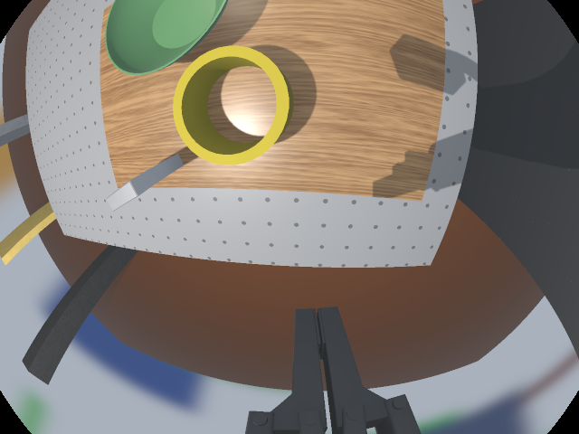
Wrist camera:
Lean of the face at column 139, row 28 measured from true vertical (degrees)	41
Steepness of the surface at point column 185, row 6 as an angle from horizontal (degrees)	0
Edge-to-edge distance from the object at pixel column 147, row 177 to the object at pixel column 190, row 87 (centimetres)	5
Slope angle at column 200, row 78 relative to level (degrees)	90
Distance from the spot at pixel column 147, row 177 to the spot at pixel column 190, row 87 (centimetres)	9
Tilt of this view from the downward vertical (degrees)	31
